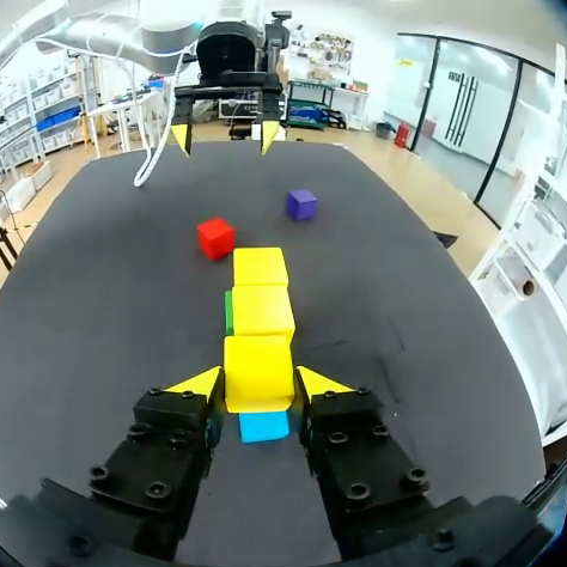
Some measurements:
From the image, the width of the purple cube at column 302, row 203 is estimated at 4.1 cm.
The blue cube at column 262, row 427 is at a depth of 13.7 cm.
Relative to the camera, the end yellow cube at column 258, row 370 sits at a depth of 10.2 cm.
